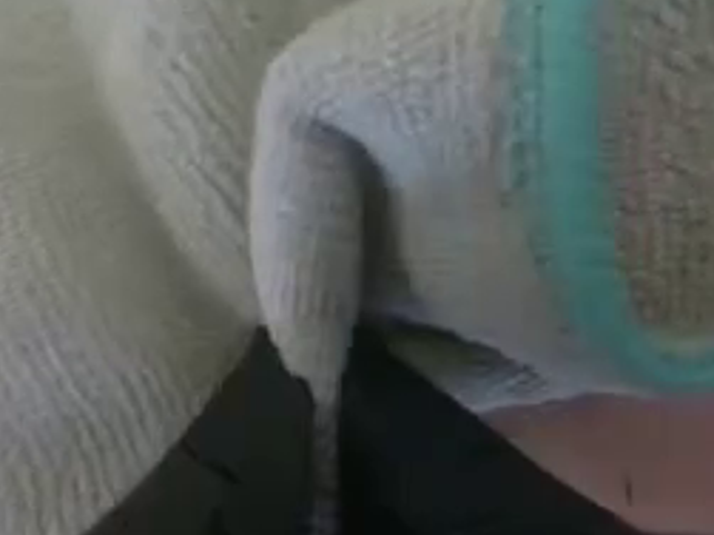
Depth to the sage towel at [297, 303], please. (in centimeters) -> Close to 9.4 centimeters.
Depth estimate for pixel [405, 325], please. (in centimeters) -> That's 10.0 centimeters.
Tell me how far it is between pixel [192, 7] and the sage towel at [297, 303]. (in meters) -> Around 0.033 meters.
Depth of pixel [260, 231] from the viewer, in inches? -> That's 3.7 inches.
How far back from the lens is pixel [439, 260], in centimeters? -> It's 9.3 centimeters away.
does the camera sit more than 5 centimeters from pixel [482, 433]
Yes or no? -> Yes
